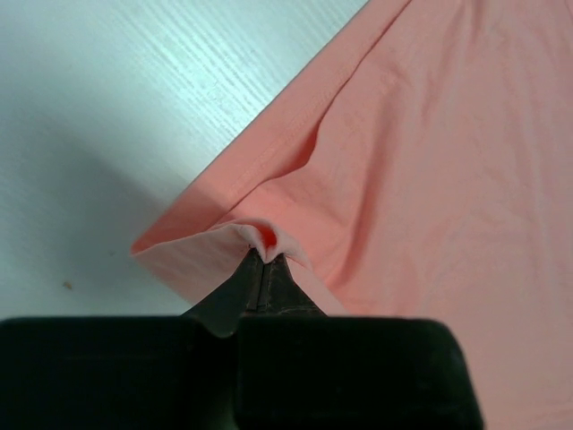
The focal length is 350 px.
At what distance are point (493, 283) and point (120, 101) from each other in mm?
327

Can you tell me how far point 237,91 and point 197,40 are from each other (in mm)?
32

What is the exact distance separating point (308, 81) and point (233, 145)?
0.191ft

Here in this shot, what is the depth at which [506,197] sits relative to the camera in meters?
0.29

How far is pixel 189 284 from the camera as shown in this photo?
20.7 centimetres

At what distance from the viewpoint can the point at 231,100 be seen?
0.640ft

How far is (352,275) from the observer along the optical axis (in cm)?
25.3

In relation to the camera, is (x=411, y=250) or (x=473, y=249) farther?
(x=473, y=249)

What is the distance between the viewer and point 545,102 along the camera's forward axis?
275 millimetres

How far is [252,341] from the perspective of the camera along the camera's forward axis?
3.4cm

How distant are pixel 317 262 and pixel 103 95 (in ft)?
0.53

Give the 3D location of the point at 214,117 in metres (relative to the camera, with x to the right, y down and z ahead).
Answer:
(-0.036, -0.056, 0.195)

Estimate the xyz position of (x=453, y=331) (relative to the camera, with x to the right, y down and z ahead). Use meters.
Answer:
(0.156, 0.101, 0.313)

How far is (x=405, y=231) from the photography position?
256 mm

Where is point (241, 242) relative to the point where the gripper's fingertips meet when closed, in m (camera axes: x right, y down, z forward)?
(-0.014, -0.005, 0.027)

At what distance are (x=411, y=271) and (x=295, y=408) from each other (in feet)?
0.86

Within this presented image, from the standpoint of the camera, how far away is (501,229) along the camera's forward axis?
29.6cm

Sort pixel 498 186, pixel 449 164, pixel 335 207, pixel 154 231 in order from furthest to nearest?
1. pixel 498 186
2. pixel 449 164
3. pixel 335 207
4. pixel 154 231

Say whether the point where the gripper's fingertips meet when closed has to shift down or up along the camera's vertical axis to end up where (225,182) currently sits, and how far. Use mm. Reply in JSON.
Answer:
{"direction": "up", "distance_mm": 38}

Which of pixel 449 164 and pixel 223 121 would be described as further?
pixel 449 164

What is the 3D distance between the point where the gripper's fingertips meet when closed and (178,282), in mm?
83

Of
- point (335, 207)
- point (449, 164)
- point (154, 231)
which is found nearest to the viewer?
point (154, 231)

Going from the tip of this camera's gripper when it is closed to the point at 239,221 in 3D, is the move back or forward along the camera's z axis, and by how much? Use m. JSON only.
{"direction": "forward", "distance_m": 0.051}

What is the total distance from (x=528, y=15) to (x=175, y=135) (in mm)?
259

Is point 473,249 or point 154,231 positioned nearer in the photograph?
point 154,231

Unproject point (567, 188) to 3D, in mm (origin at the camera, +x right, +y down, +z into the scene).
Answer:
(259, -27, 313)

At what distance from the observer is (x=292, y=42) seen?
197mm
